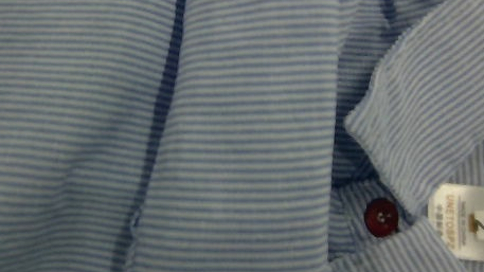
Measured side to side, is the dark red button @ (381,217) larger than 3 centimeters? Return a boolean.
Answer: False
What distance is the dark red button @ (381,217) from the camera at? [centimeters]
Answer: 16.3 centimeters
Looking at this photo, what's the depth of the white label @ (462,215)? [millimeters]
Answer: 172 millimeters
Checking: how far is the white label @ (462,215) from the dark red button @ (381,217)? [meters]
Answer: 0.033 meters
